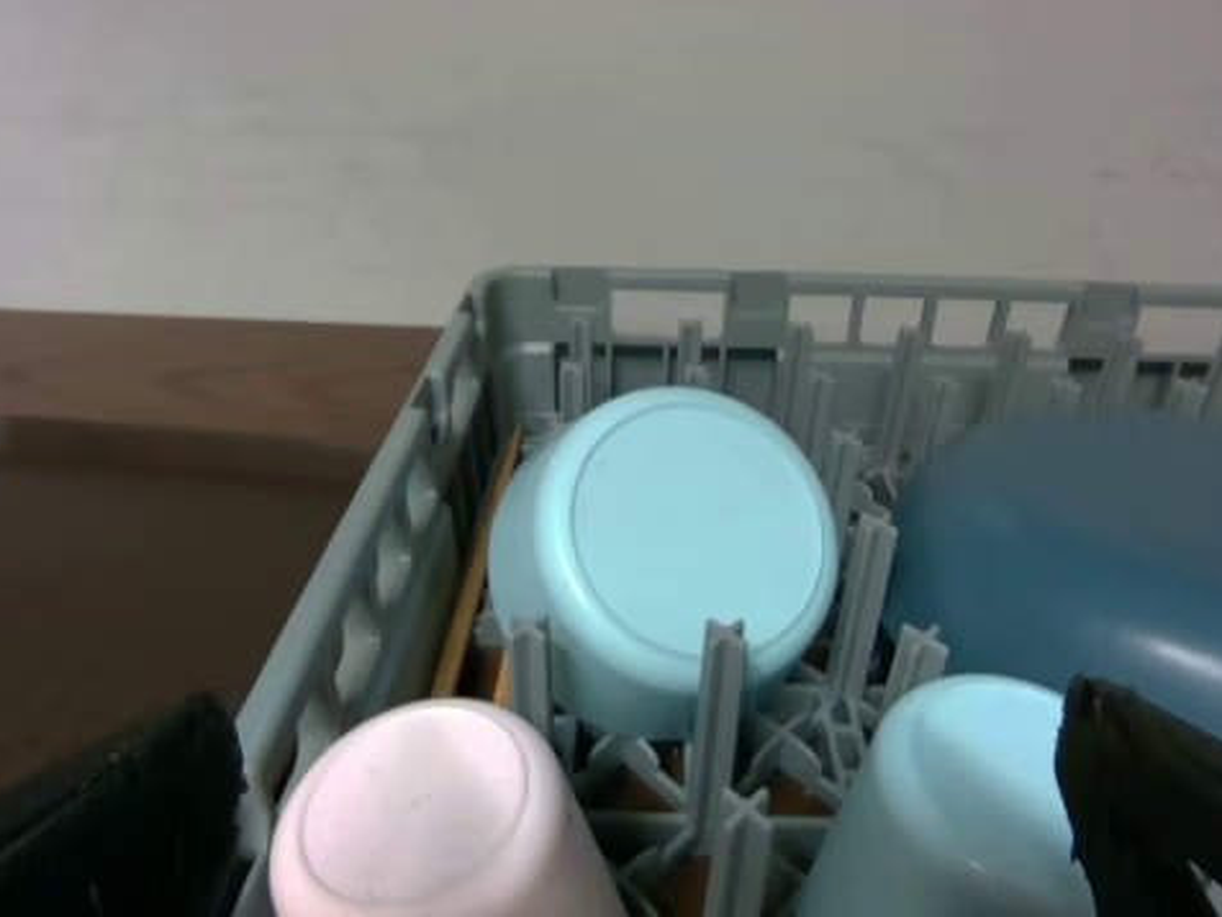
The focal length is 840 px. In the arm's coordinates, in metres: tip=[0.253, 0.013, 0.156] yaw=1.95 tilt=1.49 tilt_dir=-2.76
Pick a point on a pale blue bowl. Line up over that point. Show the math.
Pale blue bowl: pixel (663, 522)
Spot straight below the gripper: below the image
Offset right in the image ≈ 0.009 m
Offset up in the image ≈ 0.144 m
Image right, in the arm's axes = (cos(yaw), sin(yaw)) = (cos(1.95), sin(1.95)) = (-0.370, 0.929)
Image up, in the arm's axes = (-sin(yaw), cos(yaw)) = (-0.929, -0.370)
Move = offset right × image right + offset up × image up = 0.009 × (-0.370, 0.929) + 0.144 × (-0.929, -0.370) = (-0.137, -0.045) m
Goal = tip + move = (0.253, 0.013) + (-0.137, -0.045) = (0.116, -0.032) m
Distance to move = √((-0.137)² + (-0.045)²) = 0.144 m
Lined up already (within 0.02 m)? 0.144 ≥ 0.02, so no
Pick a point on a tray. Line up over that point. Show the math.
Tray: pixel (62, 561)
Spot straight below the gripper: below the image
Offset right in the image ≈ -0.262 m
Offset up in the image ≈ 0.237 m
Image right, in the arm's axes = (cos(yaw), sin(yaw)) = (cos(1.95), sin(1.95)) = (-0.370, 0.929)
Image up, in the arm's axes = (-sin(yaw), cos(yaw)) = (-0.929, -0.370)
Move = offset right × image right + offset up × image up = -0.262 × (-0.370, 0.929) + 0.237 × (-0.929, -0.370) = (-0.123, -0.331) m
Goal = tip + move = (0.253, 0.013) + (-0.123, -0.331) = (0.130, -0.318) m
Distance to move = √((-0.123)² + (-0.331)²) = 0.353 m
Lined up already (within 0.02 m)? 0.353 ≥ 0.02, so no
